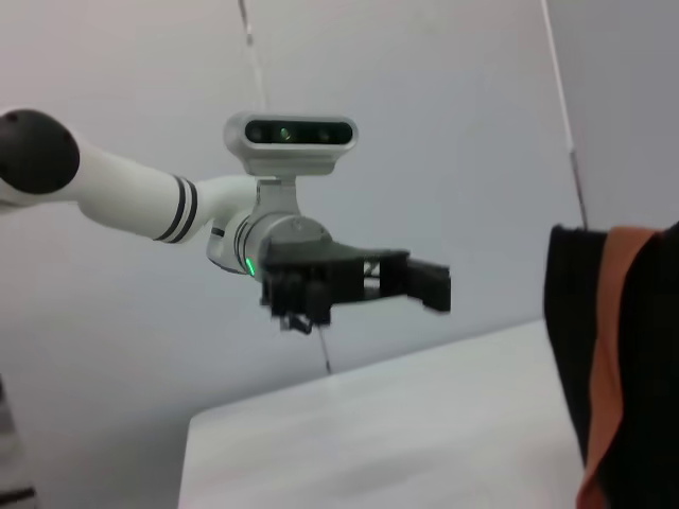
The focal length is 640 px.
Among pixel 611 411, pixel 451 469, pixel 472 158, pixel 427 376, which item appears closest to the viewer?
pixel 611 411

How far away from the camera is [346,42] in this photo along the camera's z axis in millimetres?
840

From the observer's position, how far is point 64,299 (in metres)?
0.81

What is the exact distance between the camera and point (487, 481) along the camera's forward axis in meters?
0.48

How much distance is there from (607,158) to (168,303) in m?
0.60

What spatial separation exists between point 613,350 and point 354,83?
23.71 inches

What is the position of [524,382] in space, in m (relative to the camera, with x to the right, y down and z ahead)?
(0.186, 0.132, 0.675)

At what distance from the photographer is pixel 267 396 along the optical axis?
816mm

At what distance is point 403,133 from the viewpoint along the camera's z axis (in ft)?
2.82

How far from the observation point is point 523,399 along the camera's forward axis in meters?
0.63

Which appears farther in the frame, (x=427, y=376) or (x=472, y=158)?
(x=472, y=158)

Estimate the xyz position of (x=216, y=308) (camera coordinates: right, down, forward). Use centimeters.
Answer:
(-16.9, 6.8, 83.8)

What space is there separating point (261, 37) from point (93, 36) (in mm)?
202

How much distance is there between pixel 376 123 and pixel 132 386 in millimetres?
466

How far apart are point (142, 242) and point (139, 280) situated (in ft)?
0.16

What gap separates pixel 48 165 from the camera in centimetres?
42.6

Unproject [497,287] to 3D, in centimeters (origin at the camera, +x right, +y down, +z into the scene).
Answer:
(20.9, 4.4, 89.7)

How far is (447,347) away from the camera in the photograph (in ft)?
2.85

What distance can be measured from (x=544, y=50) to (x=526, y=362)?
433 mm

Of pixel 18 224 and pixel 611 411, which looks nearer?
pixel 611 411

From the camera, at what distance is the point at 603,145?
839 mm

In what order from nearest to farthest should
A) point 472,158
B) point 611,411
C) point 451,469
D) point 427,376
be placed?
point 611,411, point 451,469, point 427,376, point 472,158

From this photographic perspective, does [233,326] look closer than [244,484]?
No
